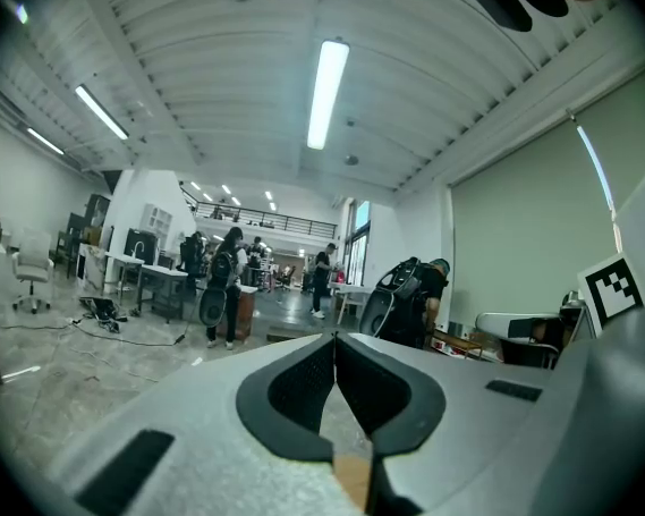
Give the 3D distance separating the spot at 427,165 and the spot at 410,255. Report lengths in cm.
Estimated: 138.7 centimetres.
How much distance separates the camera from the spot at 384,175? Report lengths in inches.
Maybe 100.9 inches.
